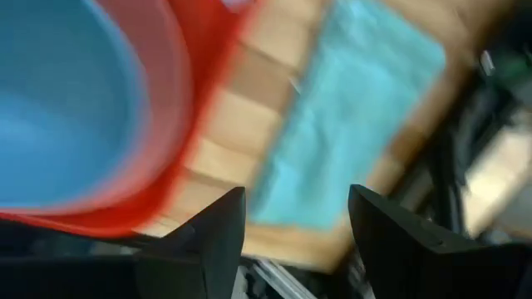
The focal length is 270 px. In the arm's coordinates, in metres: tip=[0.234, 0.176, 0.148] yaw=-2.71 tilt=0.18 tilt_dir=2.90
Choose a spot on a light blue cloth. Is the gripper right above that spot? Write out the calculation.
Light blue cloth: pixel (377, 62)
Going straight down, the gripper lands at: (259, 93)
Offset right in the image ≈ 0.111 m
Offset up in the image ≈ 0.025 m
Image right, in the arm's axes = (cos(yaw), sin(yaw)) = (cos(-2.71), sin(-2.71)) = (-0.908, -0.418)
Image up, in the arm's axes = (-sin(yaw), cos(yaw)) = (0.418, -0.908)
Move = offset right × image right + offset up × image up = 0.111 × (-0.908, -0.418) + 0.025 × (0.418, -0.908) = (-0.090, -0.069) m
New position = tip + move = (0.234, 0.176) + (-0.090, -0.069) = (0.144, 0.107) m
Length of the move = √((-0.090)² + (-0.069)²) = 0.113 m
Lined up (within 0.02 m)? 0.113 ≥ 0.02, so no
